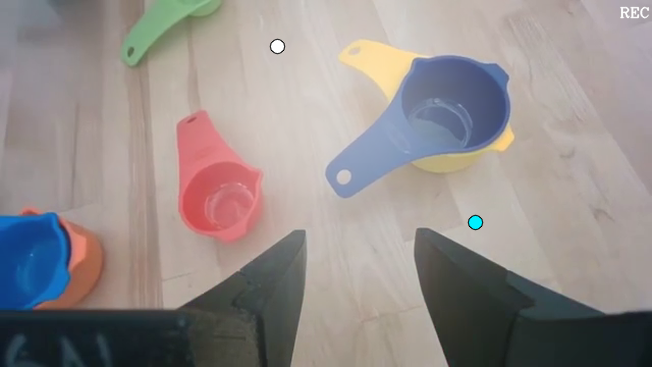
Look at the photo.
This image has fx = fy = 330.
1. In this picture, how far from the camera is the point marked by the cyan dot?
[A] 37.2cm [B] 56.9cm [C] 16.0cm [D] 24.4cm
[D] 24.4cm
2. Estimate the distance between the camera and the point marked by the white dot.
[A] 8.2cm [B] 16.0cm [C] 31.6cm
[C] 31.6cm
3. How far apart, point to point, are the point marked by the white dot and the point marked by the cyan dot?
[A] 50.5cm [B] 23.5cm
[B] 23.5cm
